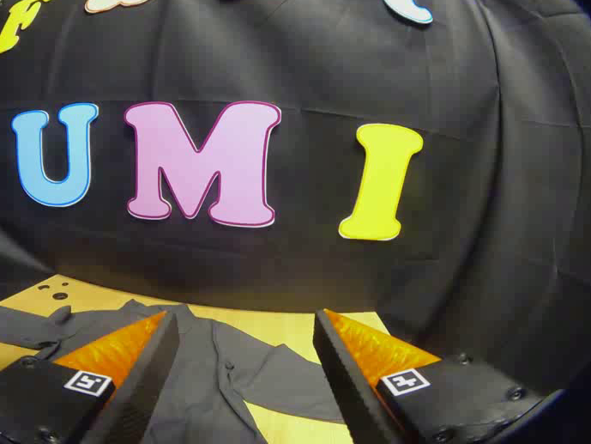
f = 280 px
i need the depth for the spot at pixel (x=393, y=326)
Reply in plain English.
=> Depth: 80.2 cm.
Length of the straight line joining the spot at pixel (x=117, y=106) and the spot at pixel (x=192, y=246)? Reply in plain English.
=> Approximately 44.8 cm.
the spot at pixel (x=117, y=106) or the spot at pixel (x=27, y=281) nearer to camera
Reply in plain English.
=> The spot at pixel (x=117, y=106) is closest.
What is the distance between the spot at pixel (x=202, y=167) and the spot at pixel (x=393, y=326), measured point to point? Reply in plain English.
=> Looks like 78.2 cm.
